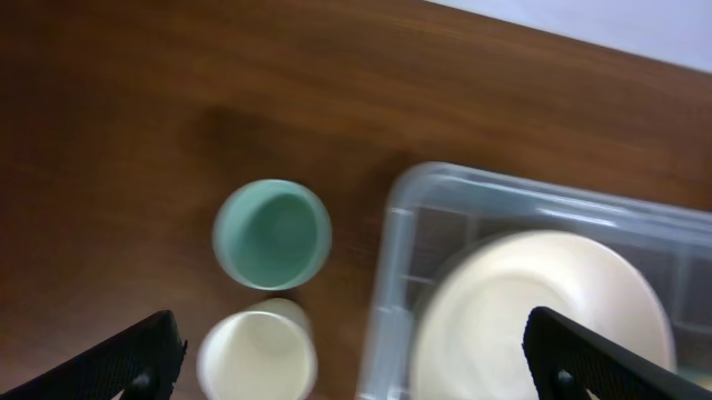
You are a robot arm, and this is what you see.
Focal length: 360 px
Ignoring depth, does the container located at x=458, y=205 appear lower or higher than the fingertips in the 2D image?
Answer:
Higher.
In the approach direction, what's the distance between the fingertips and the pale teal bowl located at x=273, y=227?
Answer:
220 mm.
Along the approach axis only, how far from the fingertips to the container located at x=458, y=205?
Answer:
236 mm.
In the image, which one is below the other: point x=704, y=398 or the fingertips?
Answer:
Point x=704, y=398.
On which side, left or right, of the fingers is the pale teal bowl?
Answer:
Left.
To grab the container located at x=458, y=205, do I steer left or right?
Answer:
Right.
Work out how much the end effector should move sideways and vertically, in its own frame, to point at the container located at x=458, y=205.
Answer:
96 mm to the right / 82 mm down.
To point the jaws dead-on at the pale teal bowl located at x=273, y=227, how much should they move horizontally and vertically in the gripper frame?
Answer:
78 mm to the left / 98 mm down.
